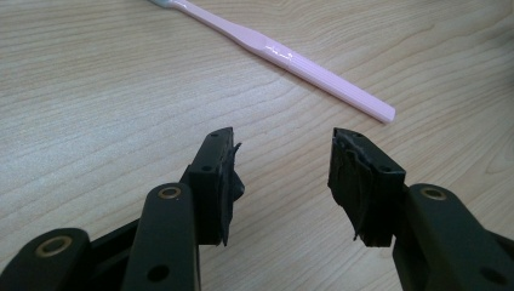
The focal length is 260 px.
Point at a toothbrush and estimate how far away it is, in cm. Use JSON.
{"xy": [291, 57], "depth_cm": 16.0}
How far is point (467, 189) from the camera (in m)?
0.20
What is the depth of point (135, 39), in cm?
13.5
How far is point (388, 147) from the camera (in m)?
0.18
